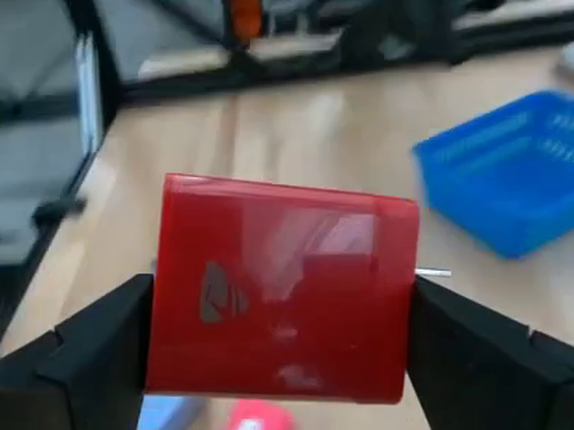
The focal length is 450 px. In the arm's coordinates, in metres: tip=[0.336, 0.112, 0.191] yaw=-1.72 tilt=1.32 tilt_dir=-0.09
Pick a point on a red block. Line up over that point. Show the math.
Red block: at (278, 289)
Spot straight below the gripper: (273, 291)
Error right in the picture ~ 0.002 m
Error up in the picture ~ -0.014 m
Picture right, in the arm's axes = (cos(yaw), sin(yaw)) = (cos(-1.72), sin(-1.72)) = (-0.149, -0.989)
Picture up, in the arm's axes = (-sin(yaw), cos(yaw)) = (0.989, -0.149)
Move = error right * picture right + error up * picture up = 0.002 * (-0.149, -0.989) + (-0.014) * (0.989, -0.149) = (-0.014, 0.000) m
New position = tip + move = (0.336, 0.112) + (-0.014, 0.000) = (0.322, 0.112) m
Length of the move = sqrt((-0.014)**2 + 0.000**2) = 0.014 m
Lined up to begin with (within 0.02 m)? 0.014 < 0.02, so yes
